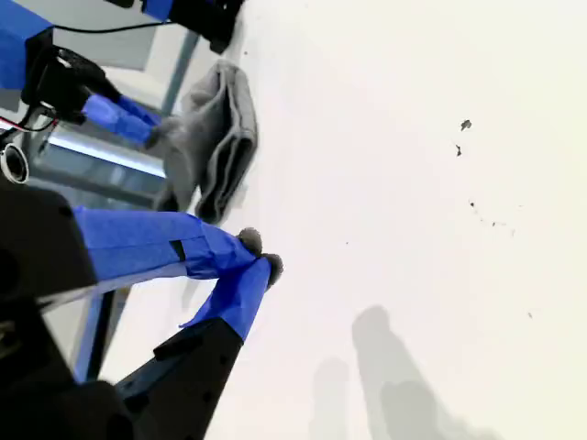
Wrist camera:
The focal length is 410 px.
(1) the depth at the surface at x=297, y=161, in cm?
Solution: 25.0 cm
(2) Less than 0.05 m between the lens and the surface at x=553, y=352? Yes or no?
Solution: no
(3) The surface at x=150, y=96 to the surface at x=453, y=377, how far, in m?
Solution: 4.168 m
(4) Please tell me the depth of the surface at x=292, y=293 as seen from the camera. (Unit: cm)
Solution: 20.7 cm
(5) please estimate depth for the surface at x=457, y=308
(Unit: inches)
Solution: 4.6 in
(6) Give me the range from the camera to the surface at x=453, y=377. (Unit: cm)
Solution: 11.3 cm
